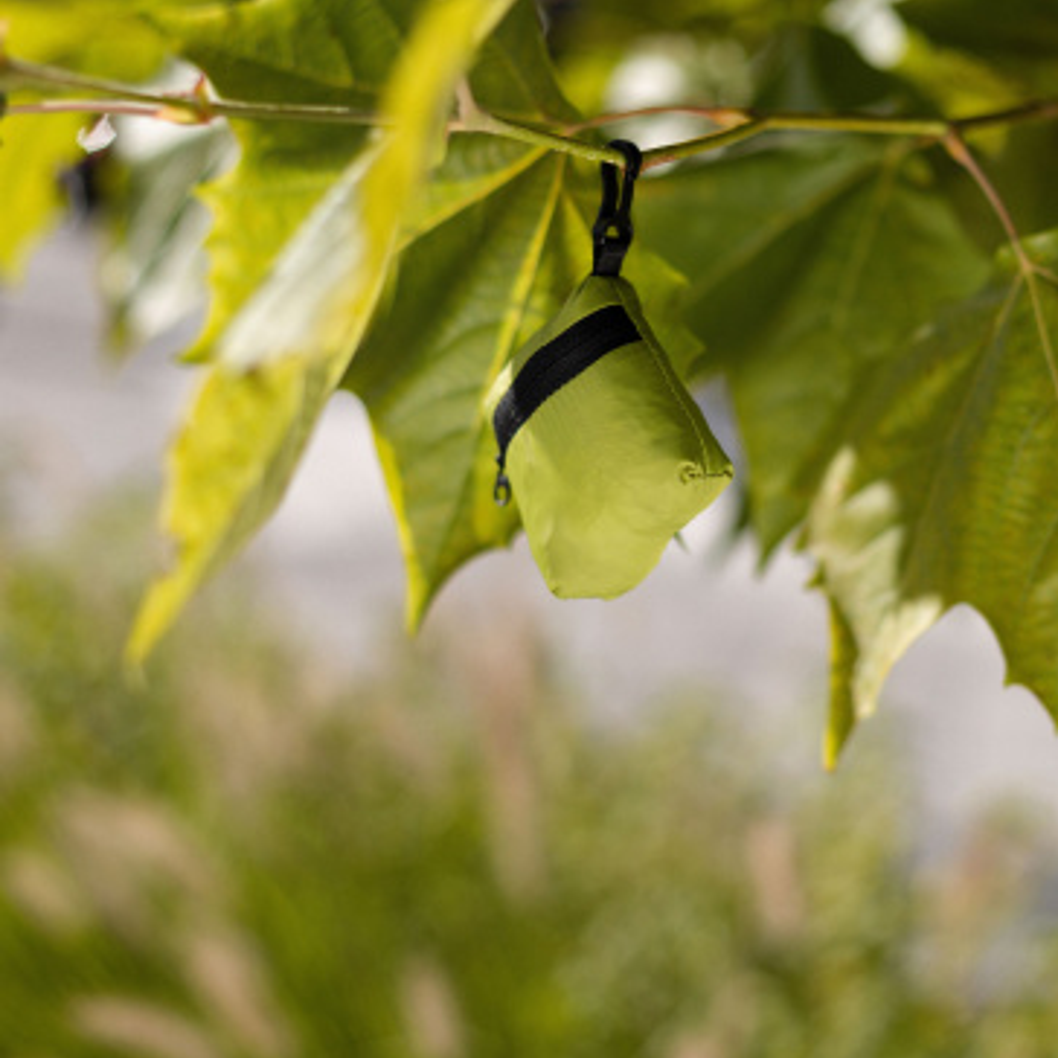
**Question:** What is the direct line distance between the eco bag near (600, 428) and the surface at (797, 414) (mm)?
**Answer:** About 224 mm.

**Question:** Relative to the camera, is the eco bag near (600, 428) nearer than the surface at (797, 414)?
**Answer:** Yes.

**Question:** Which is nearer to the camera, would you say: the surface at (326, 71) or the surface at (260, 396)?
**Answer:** The surface at (260, 396).

